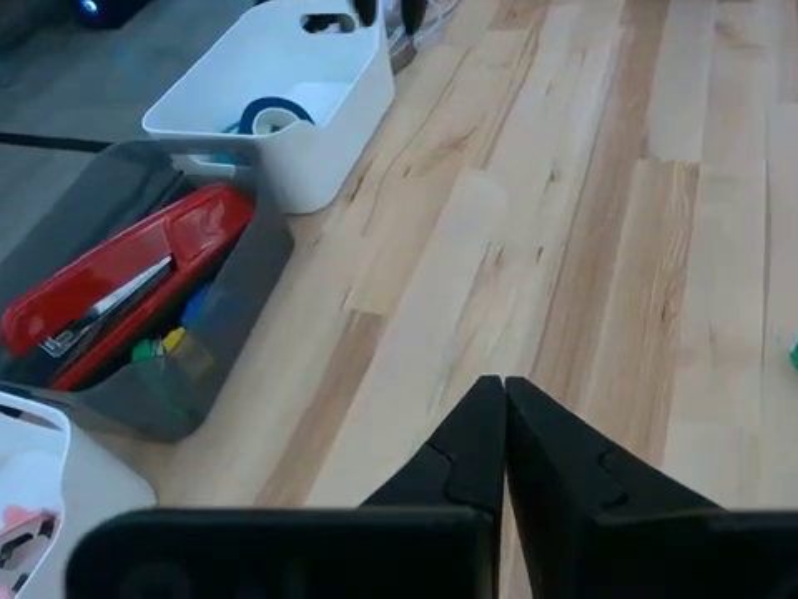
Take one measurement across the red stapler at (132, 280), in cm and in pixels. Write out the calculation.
Real size ≈ 5.5 cm
Edges: (106, 242), (156, 315)
Size in pixels = √((156 − 106)² + (315 − 242)²) = 88 px
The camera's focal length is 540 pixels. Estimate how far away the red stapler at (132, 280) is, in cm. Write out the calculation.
Depth = focal length × real size ÷ size in pixels = 540 × 5.5 ÷ 88 = 33.8 cm
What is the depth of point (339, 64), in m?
0.520
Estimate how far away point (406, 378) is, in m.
0.326
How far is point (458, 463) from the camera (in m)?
0.069
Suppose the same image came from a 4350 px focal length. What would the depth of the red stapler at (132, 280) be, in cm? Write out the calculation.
Depth = focal length × real size ÷ size in pixels = 4350 × 5.5 ÷ 88 = 271.9 cm
